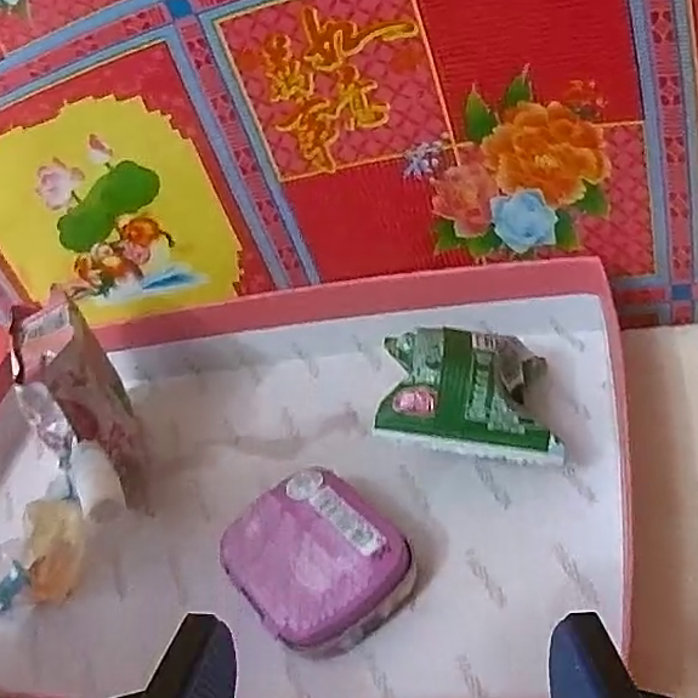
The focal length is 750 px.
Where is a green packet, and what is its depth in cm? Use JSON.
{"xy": [458, 397], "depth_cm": 21.9}
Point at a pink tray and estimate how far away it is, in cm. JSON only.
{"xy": [249, 392], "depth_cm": 30.3}
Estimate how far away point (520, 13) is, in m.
0.20
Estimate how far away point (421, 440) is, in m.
0.23
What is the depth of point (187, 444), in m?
0.29
